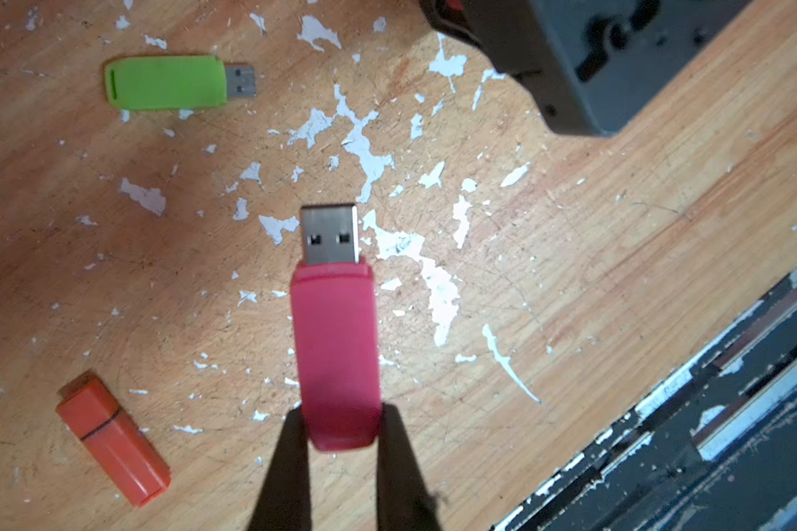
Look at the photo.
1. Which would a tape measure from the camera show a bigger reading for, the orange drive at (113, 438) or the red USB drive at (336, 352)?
the orange drive
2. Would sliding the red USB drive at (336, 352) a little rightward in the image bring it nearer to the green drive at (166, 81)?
no
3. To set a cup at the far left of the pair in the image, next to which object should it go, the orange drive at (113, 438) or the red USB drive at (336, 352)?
the orange drive
